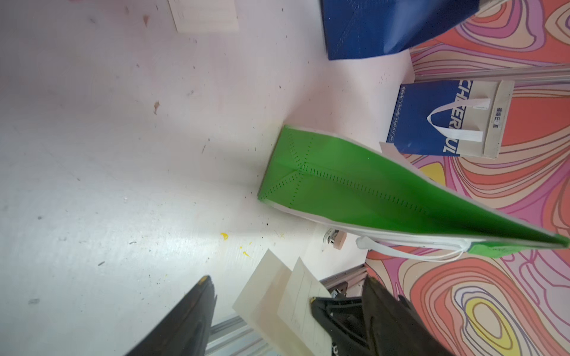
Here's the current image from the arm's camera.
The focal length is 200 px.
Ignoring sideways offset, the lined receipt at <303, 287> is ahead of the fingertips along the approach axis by 5.6 centimetres.
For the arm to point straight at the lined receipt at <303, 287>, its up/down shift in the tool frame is 7.9 centimetres down.
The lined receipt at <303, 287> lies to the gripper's right.
